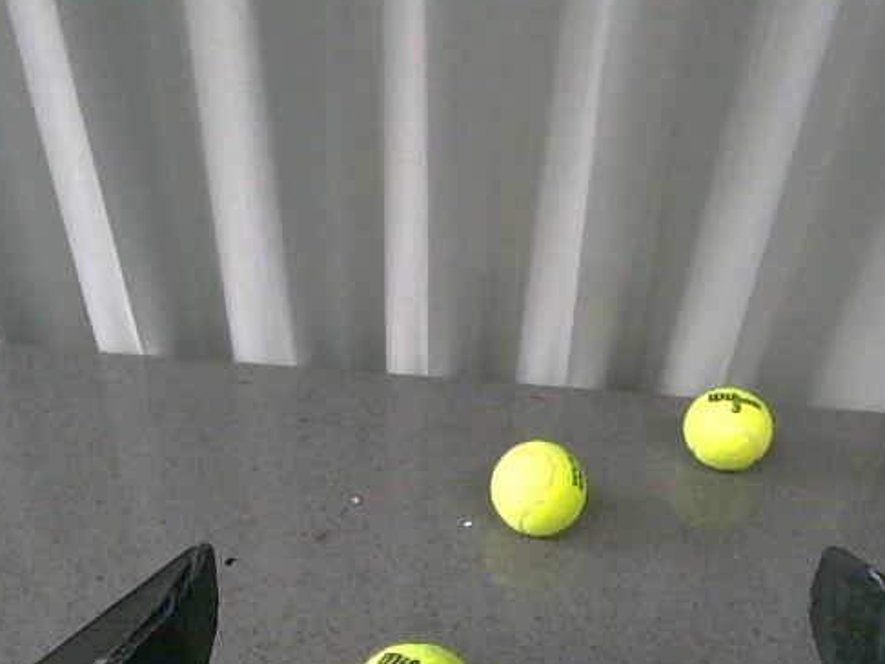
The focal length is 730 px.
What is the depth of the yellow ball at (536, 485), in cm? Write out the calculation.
True span ~ 6.5 cm
Opposite edges: (517, 446), (559, 530)
Apparent span = sqrt((559 - 517)**2 + (530 - 446)**2) = 94 px
Depth = focal length * true span / apparent span = 730 * 6.5 / 94 = 50.5 cm
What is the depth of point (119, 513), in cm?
52.3
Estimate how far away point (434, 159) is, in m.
0.611
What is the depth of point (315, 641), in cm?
43.0
